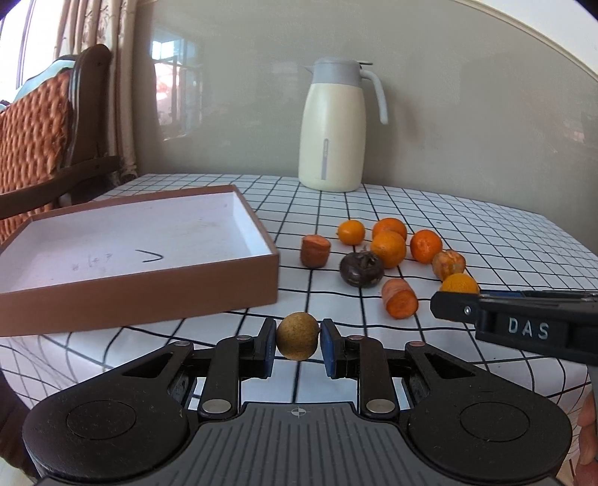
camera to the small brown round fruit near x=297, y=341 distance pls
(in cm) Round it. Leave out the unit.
13
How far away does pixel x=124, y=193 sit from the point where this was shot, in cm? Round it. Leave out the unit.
50
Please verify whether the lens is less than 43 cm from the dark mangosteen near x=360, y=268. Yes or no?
yes
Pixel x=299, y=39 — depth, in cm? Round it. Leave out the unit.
50
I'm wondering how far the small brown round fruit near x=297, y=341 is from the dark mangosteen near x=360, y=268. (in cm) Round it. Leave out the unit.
14
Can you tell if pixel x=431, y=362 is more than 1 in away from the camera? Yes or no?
yes
